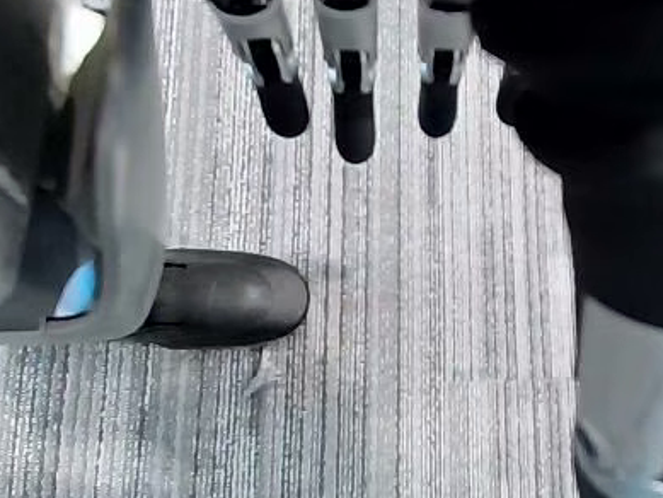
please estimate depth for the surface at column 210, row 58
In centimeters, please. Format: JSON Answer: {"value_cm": 41.1}
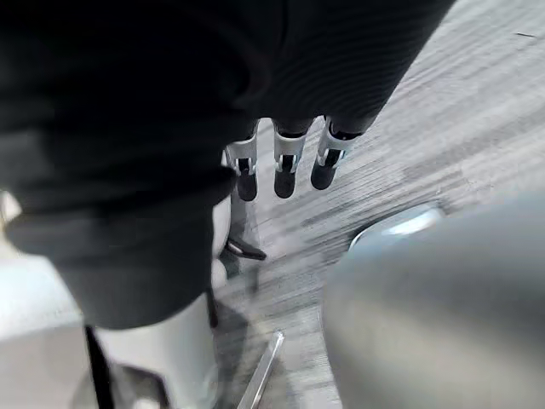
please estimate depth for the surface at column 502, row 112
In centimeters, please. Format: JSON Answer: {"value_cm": 47.1}
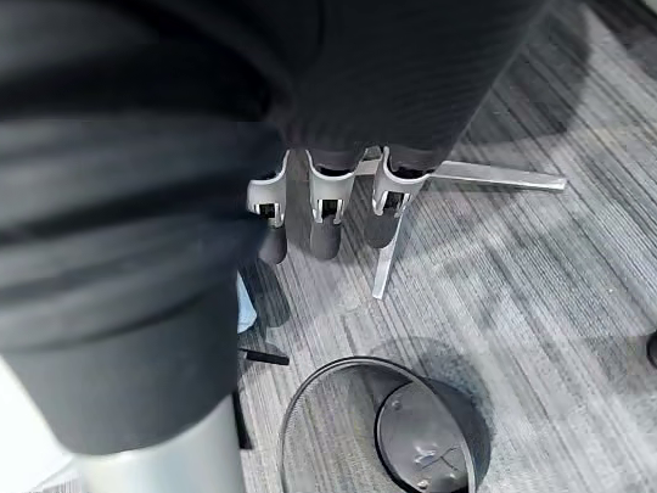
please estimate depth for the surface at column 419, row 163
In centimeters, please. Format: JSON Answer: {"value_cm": 11.4}
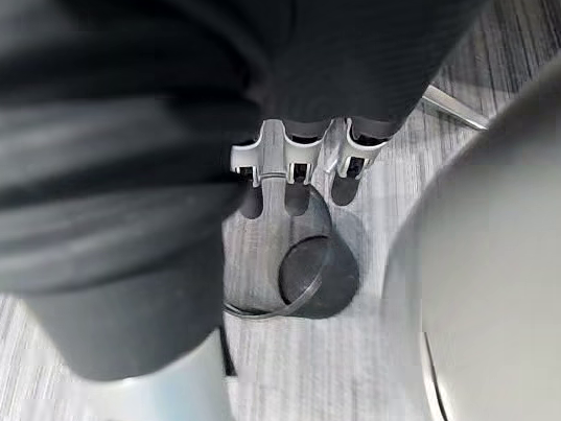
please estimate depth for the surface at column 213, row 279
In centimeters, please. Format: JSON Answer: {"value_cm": 6.4}
